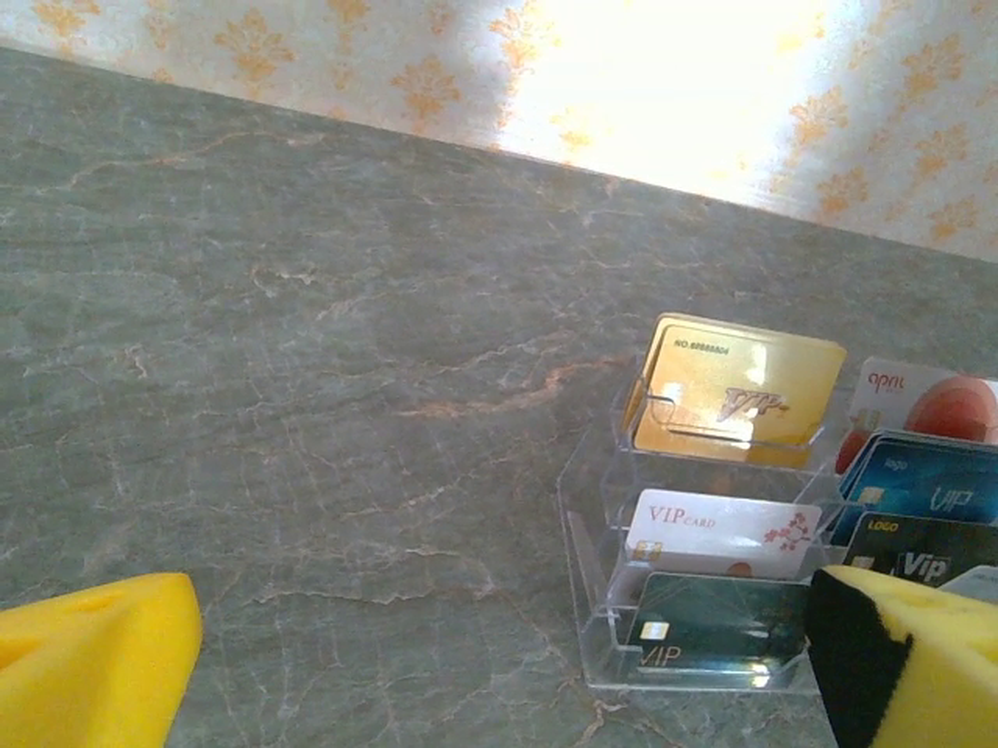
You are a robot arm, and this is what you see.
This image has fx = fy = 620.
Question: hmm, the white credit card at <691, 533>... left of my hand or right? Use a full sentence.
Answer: Measured against the claw, the white credit card at <691, 533> lies right.

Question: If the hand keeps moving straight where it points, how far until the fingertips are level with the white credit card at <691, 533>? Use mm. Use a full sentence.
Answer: Along where the gripper points, the separation between its tips and the white credit card at <691, 533> is 131mm.

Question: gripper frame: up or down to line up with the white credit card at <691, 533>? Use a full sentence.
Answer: In the gripper frame, pointing straight at the white credit card at <691, 533> requires the gripper to move down.

